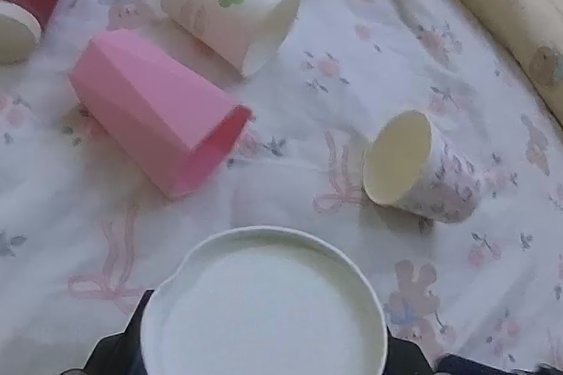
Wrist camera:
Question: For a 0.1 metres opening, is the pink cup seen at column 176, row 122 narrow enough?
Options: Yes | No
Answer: Yes

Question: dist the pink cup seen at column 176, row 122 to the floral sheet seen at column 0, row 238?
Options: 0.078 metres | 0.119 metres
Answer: 0.119 metres

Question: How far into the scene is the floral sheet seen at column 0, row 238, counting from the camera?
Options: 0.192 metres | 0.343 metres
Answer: 0.192 metres

